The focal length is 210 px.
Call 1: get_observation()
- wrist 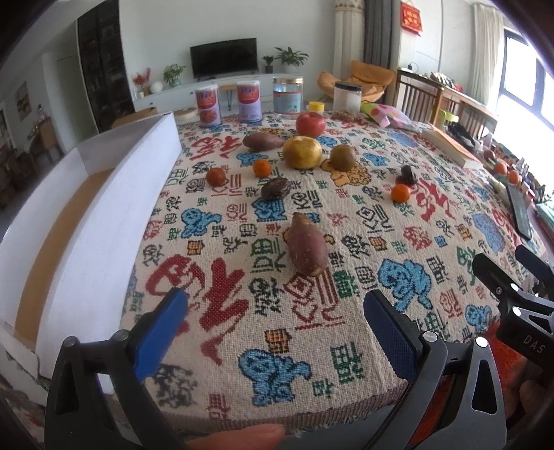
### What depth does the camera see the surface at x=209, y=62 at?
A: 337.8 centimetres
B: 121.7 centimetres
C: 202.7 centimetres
C

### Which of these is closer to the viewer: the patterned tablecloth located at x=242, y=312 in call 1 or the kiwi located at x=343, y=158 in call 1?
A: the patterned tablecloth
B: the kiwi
A

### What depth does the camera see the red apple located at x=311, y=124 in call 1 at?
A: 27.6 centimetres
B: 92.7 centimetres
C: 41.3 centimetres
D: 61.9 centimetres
C

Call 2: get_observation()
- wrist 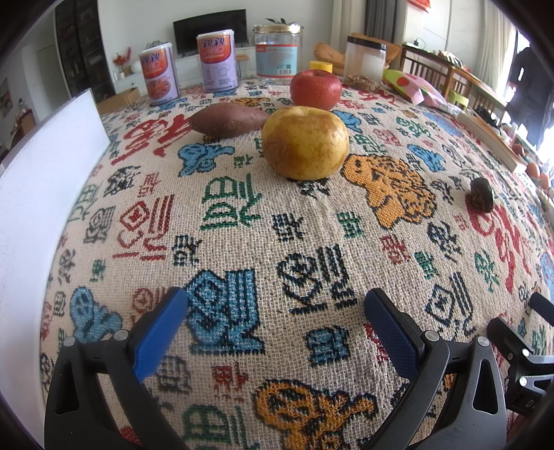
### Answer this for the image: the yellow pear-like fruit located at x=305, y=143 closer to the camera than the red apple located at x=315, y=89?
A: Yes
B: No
A

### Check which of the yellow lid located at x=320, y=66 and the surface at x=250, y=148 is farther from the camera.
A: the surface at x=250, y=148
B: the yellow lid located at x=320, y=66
B

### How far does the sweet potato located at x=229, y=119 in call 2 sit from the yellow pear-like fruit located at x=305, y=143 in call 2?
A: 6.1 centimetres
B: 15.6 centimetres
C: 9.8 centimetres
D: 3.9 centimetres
C

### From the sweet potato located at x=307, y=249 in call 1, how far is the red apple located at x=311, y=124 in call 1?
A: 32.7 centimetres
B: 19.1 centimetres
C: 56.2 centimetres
A

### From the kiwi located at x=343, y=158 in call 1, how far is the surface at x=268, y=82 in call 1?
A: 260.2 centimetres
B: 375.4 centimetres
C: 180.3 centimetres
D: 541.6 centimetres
A

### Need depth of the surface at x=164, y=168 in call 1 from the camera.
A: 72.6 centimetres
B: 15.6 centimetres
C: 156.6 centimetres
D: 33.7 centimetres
D

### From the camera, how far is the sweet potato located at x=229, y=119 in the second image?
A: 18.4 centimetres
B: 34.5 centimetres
A

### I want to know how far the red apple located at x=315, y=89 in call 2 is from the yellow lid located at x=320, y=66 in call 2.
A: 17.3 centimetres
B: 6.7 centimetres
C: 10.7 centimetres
A

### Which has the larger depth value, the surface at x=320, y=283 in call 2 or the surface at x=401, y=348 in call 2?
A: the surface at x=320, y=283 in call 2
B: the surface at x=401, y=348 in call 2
A

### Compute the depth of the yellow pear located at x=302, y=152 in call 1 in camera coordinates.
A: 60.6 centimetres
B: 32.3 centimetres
B

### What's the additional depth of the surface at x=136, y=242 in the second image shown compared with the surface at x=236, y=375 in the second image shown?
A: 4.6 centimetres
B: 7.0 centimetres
A

